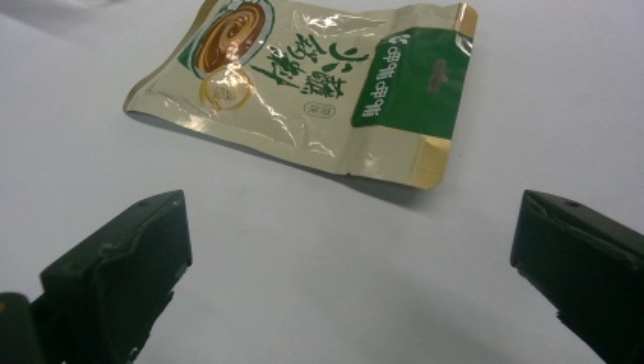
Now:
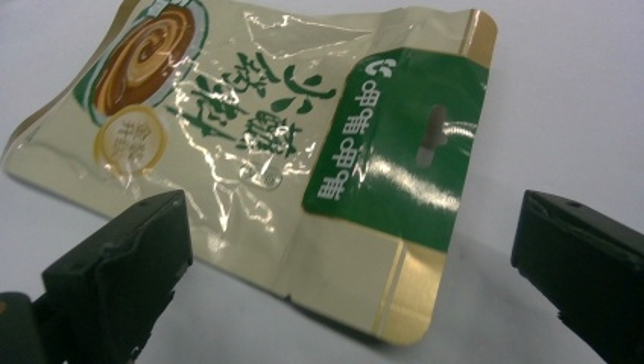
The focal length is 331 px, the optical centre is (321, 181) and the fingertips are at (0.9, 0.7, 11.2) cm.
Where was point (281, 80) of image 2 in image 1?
[327, 52]
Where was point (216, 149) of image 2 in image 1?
[287, 93]
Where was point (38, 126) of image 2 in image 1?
[155, 81]
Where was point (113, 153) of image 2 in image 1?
[213, 96]
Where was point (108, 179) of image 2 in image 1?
[211, 113]
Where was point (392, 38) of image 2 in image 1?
[405, 23]
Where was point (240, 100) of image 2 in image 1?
[300, 64]
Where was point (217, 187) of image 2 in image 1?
[290, 117]
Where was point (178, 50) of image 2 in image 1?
[255, 31]
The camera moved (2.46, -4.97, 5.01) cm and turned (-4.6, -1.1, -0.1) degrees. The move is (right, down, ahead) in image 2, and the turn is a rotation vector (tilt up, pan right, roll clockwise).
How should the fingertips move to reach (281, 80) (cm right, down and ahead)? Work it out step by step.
Match in image 1: (327, 52)
Lens distortion: small
Without the rotation = (327, 52) rotated by (4.6, 1.1, 0.1) degrees = (334, 20)
Disparity in y = 20 − 80 = -60 px
Pixels from centre = 20 − 181 = -161 px
Depth = (focal length × move down − pixels from centre × move ahead) / disparity = (331 × (-4.97) − (-161) × 5.01) / (-60) = (-1645.07 − (-806.61)) / (-60) = -838.46 / (-60) = 14.0 cm
Right of the camera = (x − centre x) × depth / focal length = (281 − 321) × 14.0 / 331 = -1.7 cm
Down from the camera = (y − centre y) × depth / focal length = (80 − 181) × 14.0 / 331 = -4.3 cm
Offset = (right, down, depth) − fingertips = (-1.7, -4.3, 14.0) − (0.9, 0.7, 11.2) = (-2.6, -5.0, 2.8) cm
If I closed now, would that point be between the fingertips? no
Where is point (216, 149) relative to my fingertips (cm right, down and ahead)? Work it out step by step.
Match in image 1: (287, 93)
Lens distortion: small
Without the rotation = (287, 93) rotated by (4.6, 1.1, 0.1) degrees = (293, 64)
Disparity in y = 64 − 149 = -85 px
Pixels from centre = 64 − 181 = -117 px
Depth = (focal length × move down − pixels from centre × move ahead) / disparity = (331 × (-4.97) − (-117) × 5.01) / (-85) = (-1645.07 − (-586.17)) / (-85) = -1058.9 / (-85) = 12.5 cm
Right of the camera = (x − centre x) × depth / focal length = (216 − 321) × 12.5 / 331 = -4.0 cm
Down from the camera = (y − centre y) × depth / focal length = (149 − 181) × 12.5 / 331 = -1.2 cm
Offset = (right, down, depth) − fingertips = (-4.0, -1.2, 12.5) − (0.9, 0.7, 11.2) = (-4.9, -1.9, 1.3) cm
If I closed now, would that point be between the fingertips? no
